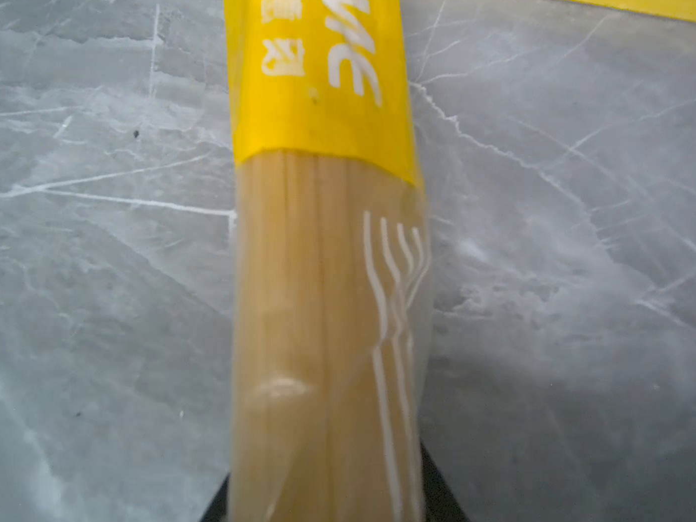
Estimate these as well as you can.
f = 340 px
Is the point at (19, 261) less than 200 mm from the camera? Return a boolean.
True
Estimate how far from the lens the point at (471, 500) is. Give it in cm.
Around 10.0 cm.
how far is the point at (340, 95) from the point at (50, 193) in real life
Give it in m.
Around 0.121 m.
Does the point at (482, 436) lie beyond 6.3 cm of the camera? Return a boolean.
True
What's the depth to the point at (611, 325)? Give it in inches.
Around 4.5 in.
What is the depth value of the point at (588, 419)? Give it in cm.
Around 10.6 cm.
